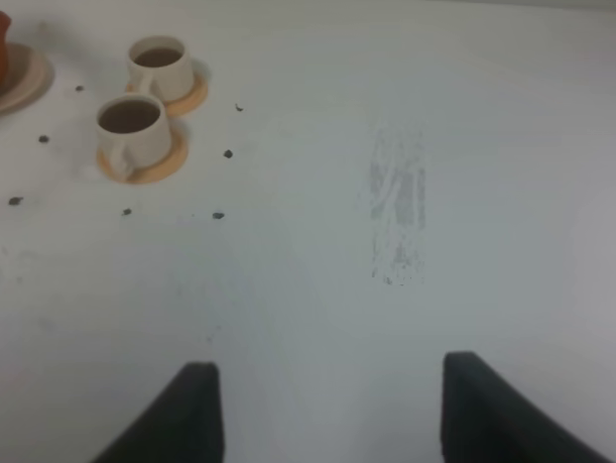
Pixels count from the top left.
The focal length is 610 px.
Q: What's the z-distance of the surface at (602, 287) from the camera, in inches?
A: About 16.8in from the camera.
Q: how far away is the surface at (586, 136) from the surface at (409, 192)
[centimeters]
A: roughly 17.3cm
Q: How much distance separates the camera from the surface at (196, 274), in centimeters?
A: I'd say 43.3cm.
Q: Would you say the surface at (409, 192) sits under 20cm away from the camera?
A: Nope
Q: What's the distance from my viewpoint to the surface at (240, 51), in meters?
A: Somewhere near 0.622m.
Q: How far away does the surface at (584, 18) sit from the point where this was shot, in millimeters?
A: Approximately 670mm.
